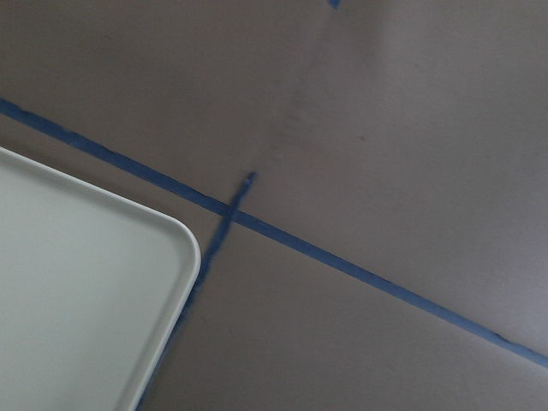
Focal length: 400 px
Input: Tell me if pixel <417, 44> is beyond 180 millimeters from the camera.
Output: yes
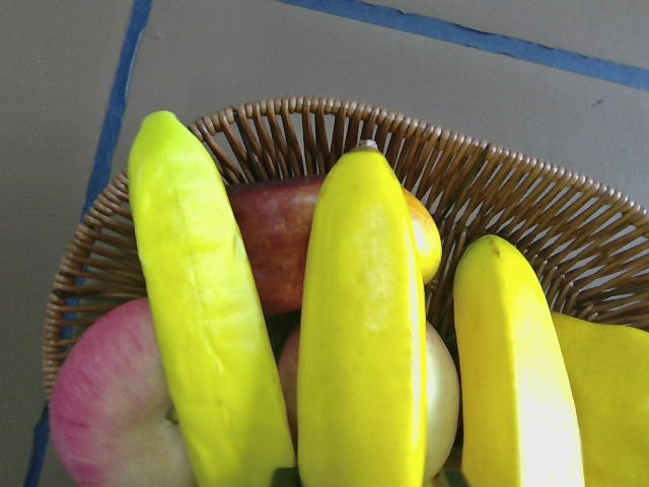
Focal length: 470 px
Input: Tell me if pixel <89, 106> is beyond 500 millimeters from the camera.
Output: no
